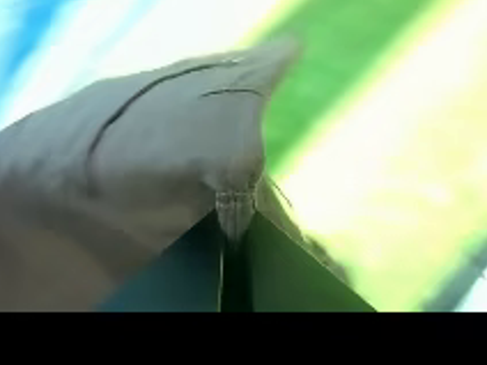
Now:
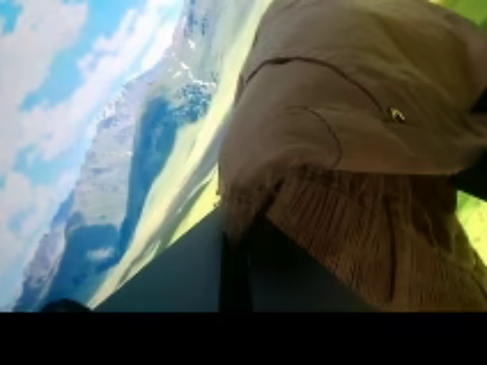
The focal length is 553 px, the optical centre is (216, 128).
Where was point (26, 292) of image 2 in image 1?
out of view
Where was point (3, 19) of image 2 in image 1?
out of view
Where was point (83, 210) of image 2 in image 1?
out of view
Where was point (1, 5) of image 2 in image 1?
out of view
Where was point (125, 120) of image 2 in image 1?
out of view
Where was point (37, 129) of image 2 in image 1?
out of view
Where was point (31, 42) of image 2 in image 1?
out of view
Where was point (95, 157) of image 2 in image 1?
out of view
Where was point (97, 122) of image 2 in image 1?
out of view
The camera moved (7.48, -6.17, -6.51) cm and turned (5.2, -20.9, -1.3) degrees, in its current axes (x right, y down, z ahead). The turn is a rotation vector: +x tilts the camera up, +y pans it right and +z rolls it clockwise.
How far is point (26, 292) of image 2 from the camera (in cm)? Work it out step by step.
In image 1: out of view, so can't triangulate
Estimated depth: about 73.5 cm
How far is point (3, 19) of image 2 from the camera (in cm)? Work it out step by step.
In image 1: out of view, so can't triangulate
Estimated depth: about 80.7 cm
